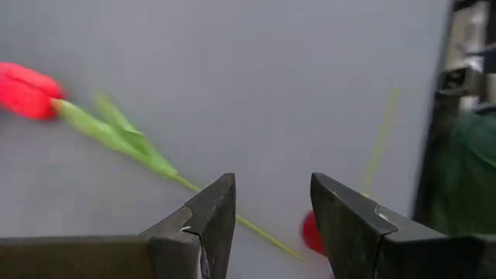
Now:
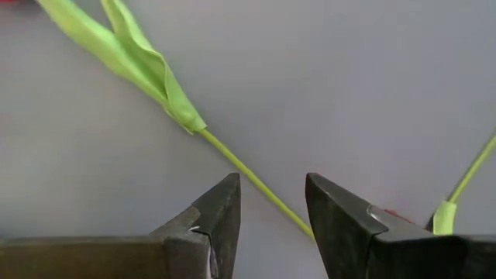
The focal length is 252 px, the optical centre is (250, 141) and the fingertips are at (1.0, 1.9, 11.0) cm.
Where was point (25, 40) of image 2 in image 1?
[53, 140]
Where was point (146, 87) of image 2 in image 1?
[133, 153]
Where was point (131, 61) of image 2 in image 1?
[122, 139]
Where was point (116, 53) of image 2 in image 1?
[112, 137]
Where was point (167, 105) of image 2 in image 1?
[148, 162]
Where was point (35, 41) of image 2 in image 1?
[60, 139]
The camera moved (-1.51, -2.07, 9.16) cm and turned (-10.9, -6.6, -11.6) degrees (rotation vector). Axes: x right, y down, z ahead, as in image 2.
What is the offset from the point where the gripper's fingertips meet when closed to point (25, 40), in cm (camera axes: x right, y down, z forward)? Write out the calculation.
In image 1: (53, 140)
Lens distortion: small
Corrected for the turn = (53, 140) rotated by (10.9, 6.6, 11.6) degrees = (99, 58)
Disparity in x = 99 - 25 = 74 px
Pixels from centre = 99 - 250 = -151 px
Depth = (focal length × move right - pixels from centre × move ahead) / disparity = (252 × (-1.51) - (-151) × 9.16) / 74 = (-380.52 - (-1383.16)) / 74 = 1002.64 / 74 = 13.5 cm
Right of the camera ≈ -12.2 cm
Down from the camera ≈ -5.5 cm
Offset = (right, down, depth) - fingertips = (-12.2, -5.5, 13.5) - (1.0, 1.9, 11.0) = (-13.2, -7.4, 2.5) cm
Between the fingers? no
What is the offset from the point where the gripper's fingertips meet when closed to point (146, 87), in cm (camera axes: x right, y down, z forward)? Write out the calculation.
In image 1: (133, 153)
Lens distortion: small
Corrected for the turn = (133, 153) rotated by (10.9, 6.6, 11.6) degrees = (170, 85)
Disparity in x = 170 - 146 = 24 px
Pixels from centre = 170 - 250 = -80 px
Depth = (focal length × move right - pixels from centre × move ahead) / disparity = (252 × (-1.51) - (-80) × 9.16) / 24 = (-380.52 - (-732.8)) / 24 = 352.28 / 24 = 14.7 cm
Right of the camera = (x - centre x) × depth / focal length = (146 - 250) × 14.7 / 252 = -6.1 cm
Down from the camera = (y - centre y) × depth / focal length = (87 - 141) × 14.7 / 252 = -3.1 cm
Offset = (right, down, depth) - fingertips = (-6.1, -3.1, 14.7) - (1.0, 1.9, 11.0) = (-7.1, -5.0, 3.7) cm
Between the fingers? no
